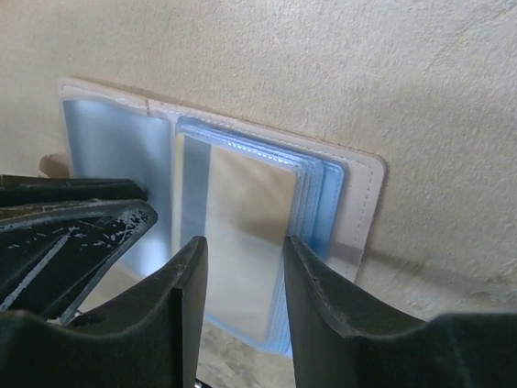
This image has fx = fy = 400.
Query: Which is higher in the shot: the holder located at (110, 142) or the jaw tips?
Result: The holder located at (110, 142) is higher in the shot.
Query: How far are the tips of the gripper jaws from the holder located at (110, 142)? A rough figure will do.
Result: Around 0.09 meters, I'd say.
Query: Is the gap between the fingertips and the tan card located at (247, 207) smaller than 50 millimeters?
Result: Yes
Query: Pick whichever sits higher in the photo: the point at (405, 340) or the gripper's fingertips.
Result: The gripper's fingertips are higher in the photo.
